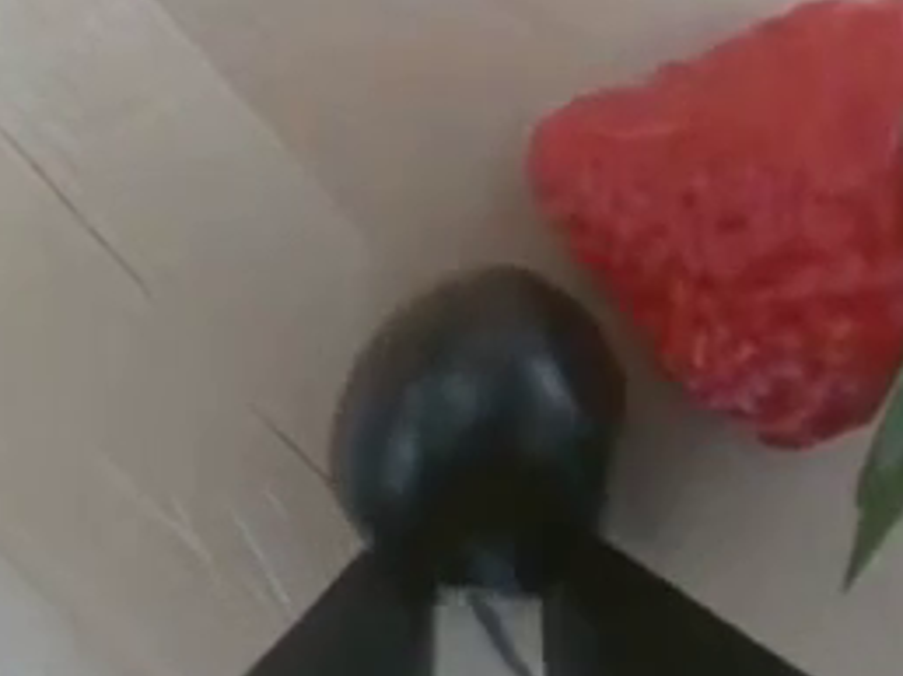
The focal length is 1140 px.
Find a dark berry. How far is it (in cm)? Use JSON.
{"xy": [481, 422], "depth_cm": 8.7}
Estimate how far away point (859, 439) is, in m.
0.101
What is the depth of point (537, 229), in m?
0.099
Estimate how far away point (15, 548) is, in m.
0.108
